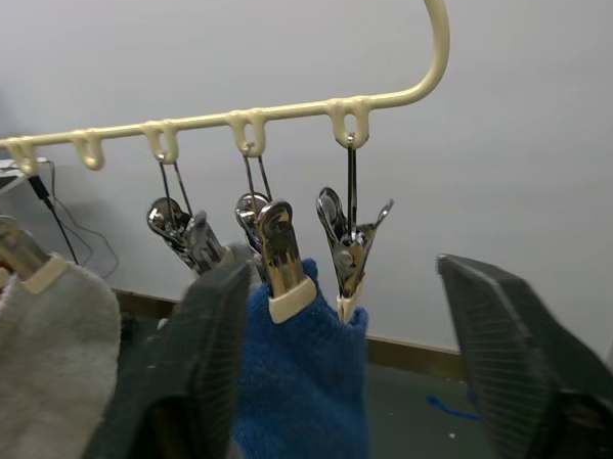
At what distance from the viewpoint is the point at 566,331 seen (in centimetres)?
7.0

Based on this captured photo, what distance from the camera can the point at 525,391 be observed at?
67mm

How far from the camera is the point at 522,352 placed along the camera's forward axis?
0.07 meters

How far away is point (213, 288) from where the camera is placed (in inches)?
3.21

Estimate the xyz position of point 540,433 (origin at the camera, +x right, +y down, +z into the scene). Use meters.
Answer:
(0.039, 0.034, 0.065)

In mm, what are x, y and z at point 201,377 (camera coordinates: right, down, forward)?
(-17, 24, 65)

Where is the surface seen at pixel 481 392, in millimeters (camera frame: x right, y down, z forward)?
(36, 34, 82)

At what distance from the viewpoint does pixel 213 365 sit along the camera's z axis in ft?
0.23

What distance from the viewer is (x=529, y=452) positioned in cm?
6.8

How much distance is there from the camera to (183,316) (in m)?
0.07

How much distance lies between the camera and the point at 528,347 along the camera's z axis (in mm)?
67

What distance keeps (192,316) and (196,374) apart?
0.01 meters

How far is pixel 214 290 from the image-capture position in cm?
8.1
